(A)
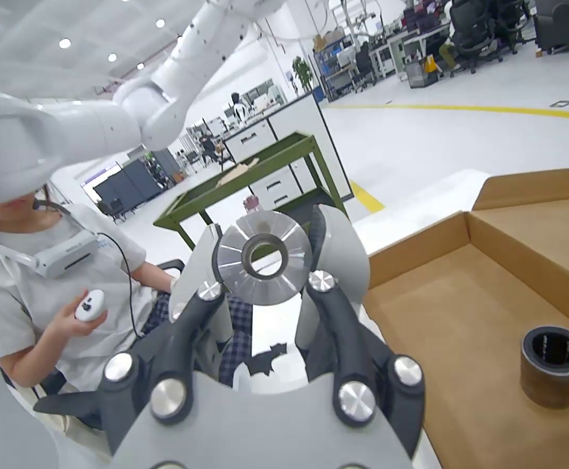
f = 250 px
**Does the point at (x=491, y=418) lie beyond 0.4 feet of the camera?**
Yes.

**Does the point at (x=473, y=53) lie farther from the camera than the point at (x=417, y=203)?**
Yes.

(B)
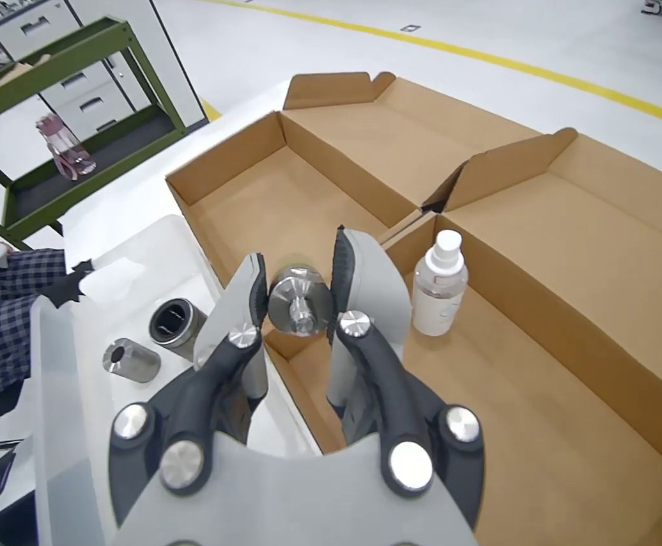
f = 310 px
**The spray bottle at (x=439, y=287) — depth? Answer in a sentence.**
The spray bottle at (x=439, y=287) sits about 0.8 feet away.

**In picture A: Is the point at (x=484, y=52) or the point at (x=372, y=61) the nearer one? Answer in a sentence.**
That's the point at (x=484, y=52).

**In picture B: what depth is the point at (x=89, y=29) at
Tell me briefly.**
Maybe 2.7 feet.

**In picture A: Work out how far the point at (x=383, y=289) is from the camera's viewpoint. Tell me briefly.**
Close to 1.5 feet.

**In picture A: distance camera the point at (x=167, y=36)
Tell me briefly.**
17.0 feet.

